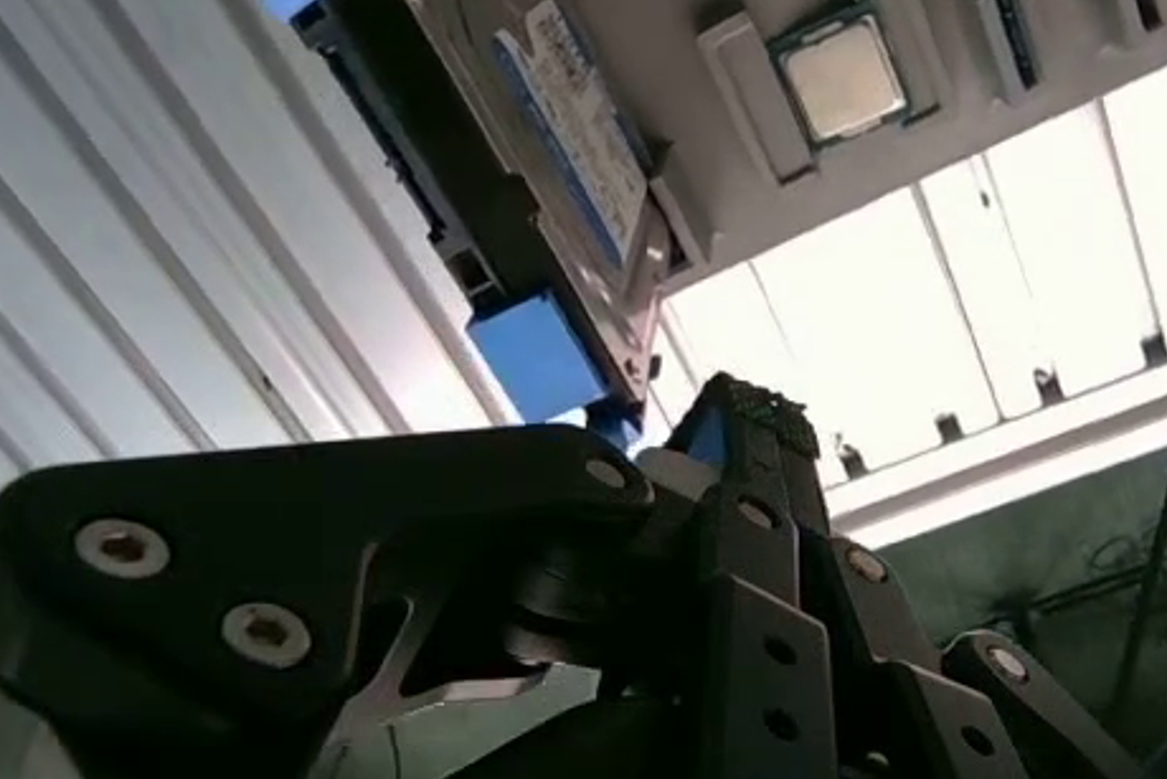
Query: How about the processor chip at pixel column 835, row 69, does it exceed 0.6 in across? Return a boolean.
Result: true
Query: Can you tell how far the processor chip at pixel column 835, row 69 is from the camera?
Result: Estimated at 12.3 in.
